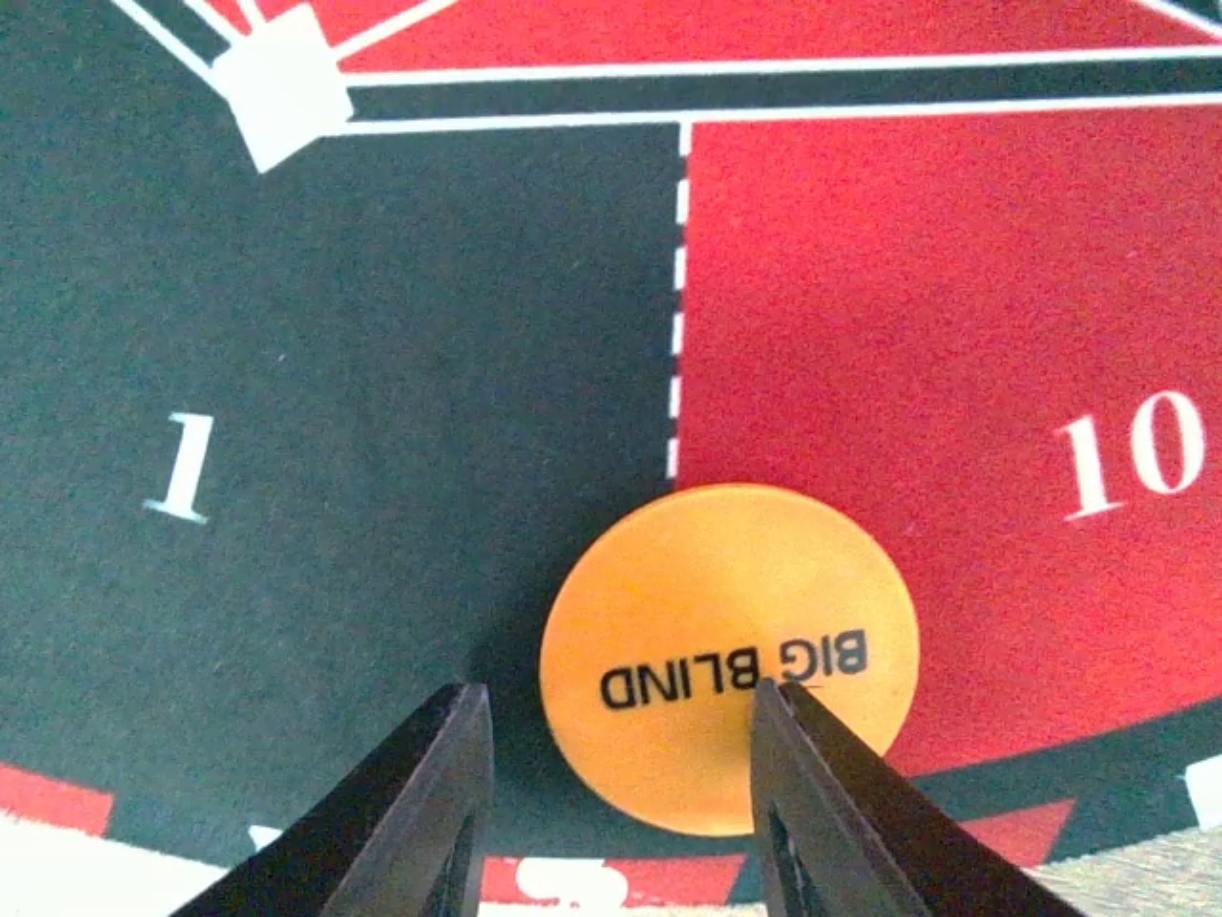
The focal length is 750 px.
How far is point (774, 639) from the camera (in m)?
0.094
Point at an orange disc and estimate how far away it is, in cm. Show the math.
Location: (711, 640)
Endpoints: (561, 749), (886, 557)
Apparent size = sqrt((886 - 561)**2 + (749 - 557)**2) = 377 px
True size ~ 4.8 cm
Depth = focal length * true size / apparent size = 750 * 4.8 / 377 = 9.5 cm
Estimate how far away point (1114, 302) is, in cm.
9.1
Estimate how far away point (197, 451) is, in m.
0.090
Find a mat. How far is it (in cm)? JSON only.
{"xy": [346, 308], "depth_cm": 8.7}
